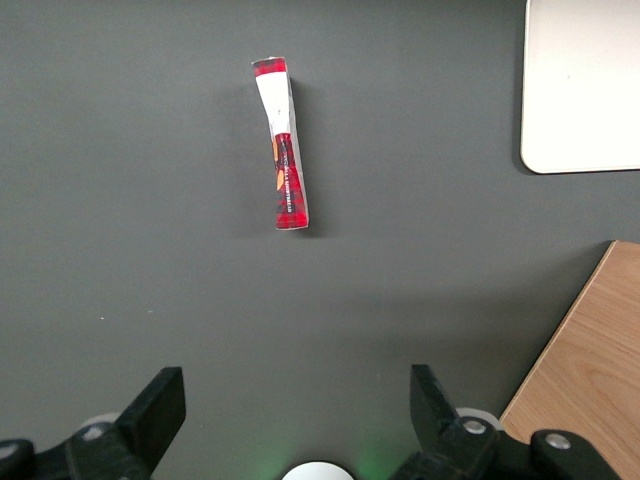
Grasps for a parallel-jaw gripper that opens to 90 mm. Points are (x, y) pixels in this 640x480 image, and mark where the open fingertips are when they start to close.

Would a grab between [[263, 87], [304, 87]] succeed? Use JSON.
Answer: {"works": false, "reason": "finger_hits_object"}

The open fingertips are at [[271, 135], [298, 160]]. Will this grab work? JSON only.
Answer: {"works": false, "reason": "too_narrow"}

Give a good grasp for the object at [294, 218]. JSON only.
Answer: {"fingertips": [[267, 150], [303, 145]]}

